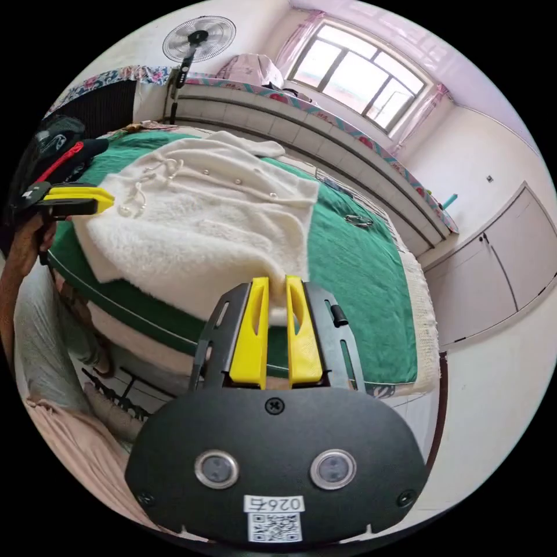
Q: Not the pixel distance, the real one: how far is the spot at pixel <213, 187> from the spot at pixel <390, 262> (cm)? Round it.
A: 66
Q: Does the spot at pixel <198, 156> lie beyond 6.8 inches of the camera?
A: yes
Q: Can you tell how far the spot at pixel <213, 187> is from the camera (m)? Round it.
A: 0.38
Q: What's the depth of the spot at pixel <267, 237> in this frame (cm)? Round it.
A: 34
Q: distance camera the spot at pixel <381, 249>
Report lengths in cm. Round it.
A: 56
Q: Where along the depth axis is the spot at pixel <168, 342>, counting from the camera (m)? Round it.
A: 0.20
